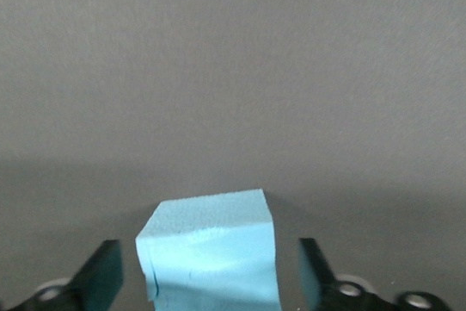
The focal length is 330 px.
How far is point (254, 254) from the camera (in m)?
0.14
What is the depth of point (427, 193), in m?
0.19
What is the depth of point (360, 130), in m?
0.19
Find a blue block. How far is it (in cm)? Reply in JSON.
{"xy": [205, 247], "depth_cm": 13.8}
